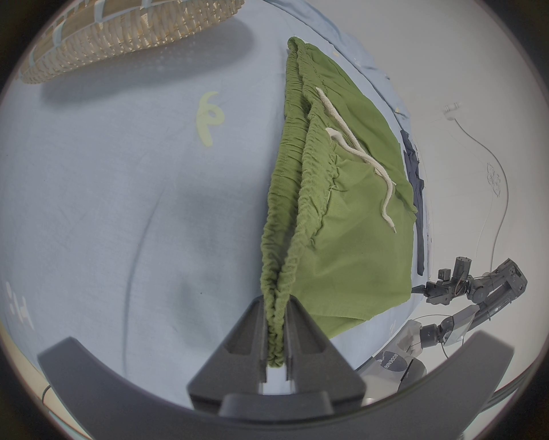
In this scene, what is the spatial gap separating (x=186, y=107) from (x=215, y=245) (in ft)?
0.34

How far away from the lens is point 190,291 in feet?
0.25

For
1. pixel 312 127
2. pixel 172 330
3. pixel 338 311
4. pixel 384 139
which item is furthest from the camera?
pixel 384 139

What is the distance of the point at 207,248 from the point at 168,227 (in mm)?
26

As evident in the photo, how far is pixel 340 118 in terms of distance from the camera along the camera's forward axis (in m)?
0.13

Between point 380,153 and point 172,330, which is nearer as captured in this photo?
point 172,330

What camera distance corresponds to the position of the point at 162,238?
71 millimetres

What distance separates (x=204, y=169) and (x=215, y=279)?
0.07 metres

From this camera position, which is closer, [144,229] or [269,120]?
[144,229]

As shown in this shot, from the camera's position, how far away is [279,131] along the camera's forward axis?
125 millimetres

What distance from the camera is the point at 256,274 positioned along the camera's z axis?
0.10m

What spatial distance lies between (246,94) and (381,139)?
0.660 feet

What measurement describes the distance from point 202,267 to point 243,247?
2.9cm

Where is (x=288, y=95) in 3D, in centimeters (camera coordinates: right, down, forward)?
(1.5, -13.1, 12.7)

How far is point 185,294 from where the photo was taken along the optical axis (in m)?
0.07

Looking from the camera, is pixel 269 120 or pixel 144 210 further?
pixel 269 120

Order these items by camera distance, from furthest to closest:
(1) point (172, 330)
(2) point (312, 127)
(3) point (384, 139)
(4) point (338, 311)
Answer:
(3) point (384, 139) → (4) point (338, 311) → (2) point (312, 127) → (1) point (172, 330)

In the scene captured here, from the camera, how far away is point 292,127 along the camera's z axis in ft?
0.35

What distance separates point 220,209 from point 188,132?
2.33 inches

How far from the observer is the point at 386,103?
50.0 centimetres

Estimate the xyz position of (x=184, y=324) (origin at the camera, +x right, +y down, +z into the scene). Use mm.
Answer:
(-54, 62, 69)

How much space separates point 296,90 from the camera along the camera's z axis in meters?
0.13

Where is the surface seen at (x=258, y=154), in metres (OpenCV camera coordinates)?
(-0.012, -0.051, 0.111)
